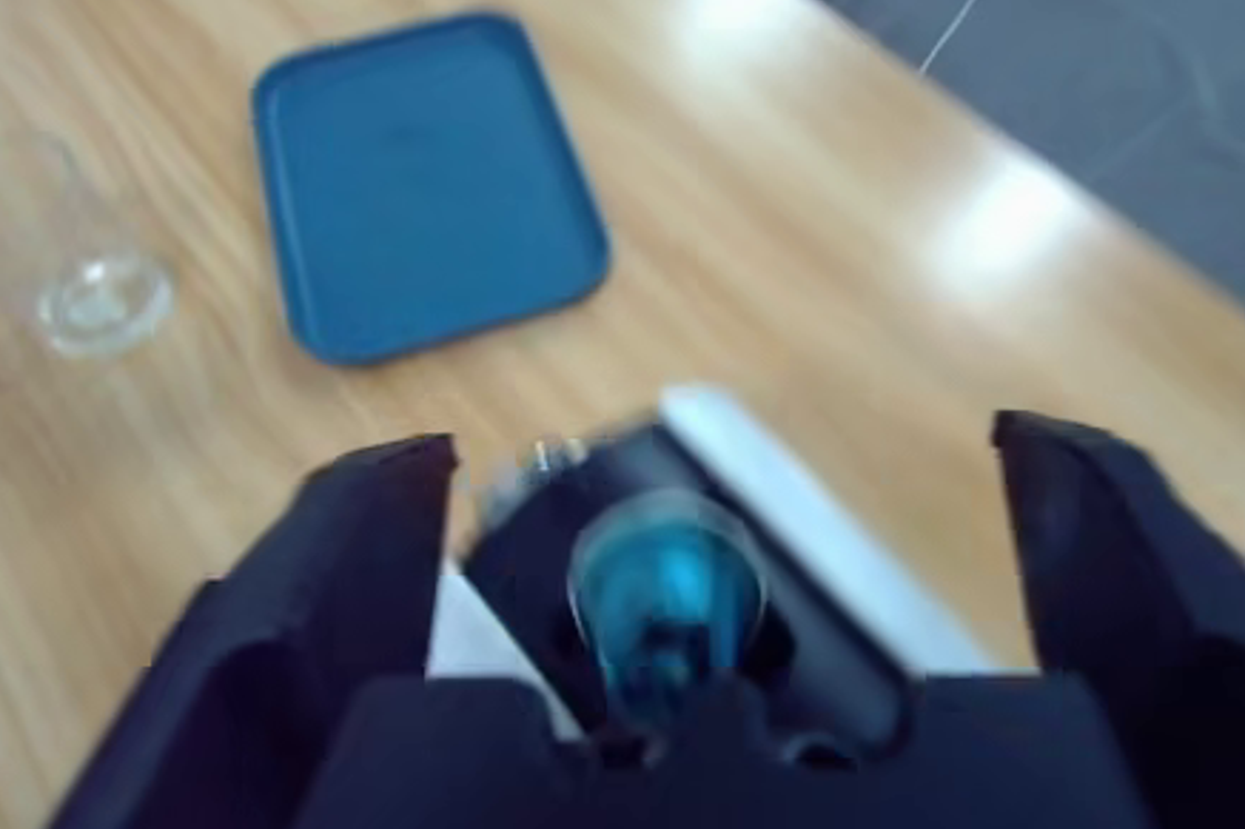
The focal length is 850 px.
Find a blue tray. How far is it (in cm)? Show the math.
Position in the image: (434, 217)
Opposite edges: (272, 222), (571, 148)
Apparent size = sqrt((571 - 272)^2 + (222 - 148)^2) = 308 px
Physical size: about 17.0 cm
Depth = focal length * physical size / apparent size = 850 * 17.0 / 308 = 46.9 cm
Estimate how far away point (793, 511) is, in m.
0.168
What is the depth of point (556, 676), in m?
0.150
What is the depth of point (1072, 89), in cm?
164.9
